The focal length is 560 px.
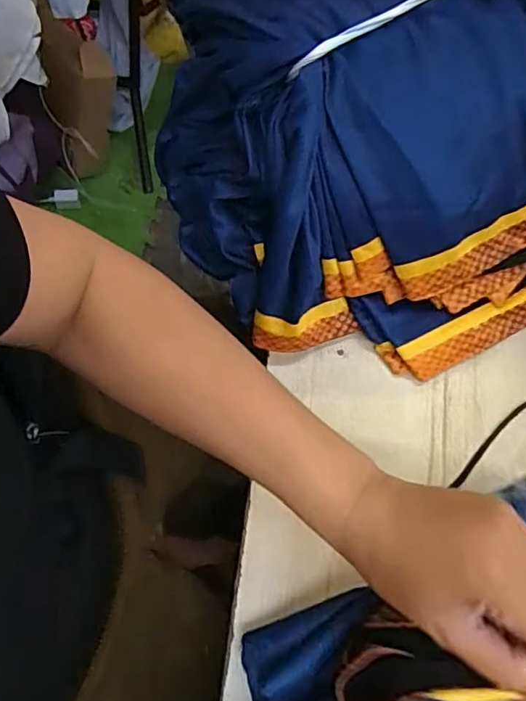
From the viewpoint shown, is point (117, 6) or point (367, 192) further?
point (117, 6)

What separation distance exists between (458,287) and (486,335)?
0.050 meters

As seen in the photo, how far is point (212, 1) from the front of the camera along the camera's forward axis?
1.435ft

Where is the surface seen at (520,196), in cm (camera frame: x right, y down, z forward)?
(18.1, -11.6, 44.2)

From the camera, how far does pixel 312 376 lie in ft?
1.587

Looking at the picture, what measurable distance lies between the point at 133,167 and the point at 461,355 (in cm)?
94.5

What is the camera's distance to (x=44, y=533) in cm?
37.1

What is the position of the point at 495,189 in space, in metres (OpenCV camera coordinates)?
(0.160, -0.118, 0.430)

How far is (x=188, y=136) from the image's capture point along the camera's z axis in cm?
47.1

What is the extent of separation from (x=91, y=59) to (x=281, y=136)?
756 mm

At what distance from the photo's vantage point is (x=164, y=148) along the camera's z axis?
49.4 cm

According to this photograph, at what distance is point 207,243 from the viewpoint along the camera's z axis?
0.479 m

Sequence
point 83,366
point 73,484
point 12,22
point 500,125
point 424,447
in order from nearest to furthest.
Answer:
point 83,366 → point 73,484 → point 500,125 → point 424,447 → point 12,22

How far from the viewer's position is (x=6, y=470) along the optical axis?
35.6 centimetres

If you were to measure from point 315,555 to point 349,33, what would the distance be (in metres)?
0.364

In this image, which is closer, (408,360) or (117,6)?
(408,360)

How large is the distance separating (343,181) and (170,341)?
0.582ft

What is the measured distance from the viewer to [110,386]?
1.097 feet

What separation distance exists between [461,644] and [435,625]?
0.014 meters

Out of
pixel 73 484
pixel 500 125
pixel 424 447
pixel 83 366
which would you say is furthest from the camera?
pixel 424 447

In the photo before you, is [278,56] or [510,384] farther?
[510,384]

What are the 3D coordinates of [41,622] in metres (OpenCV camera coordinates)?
(-0.152, 0.182, 0.373)

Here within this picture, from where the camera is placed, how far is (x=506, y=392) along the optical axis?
484 millimetres
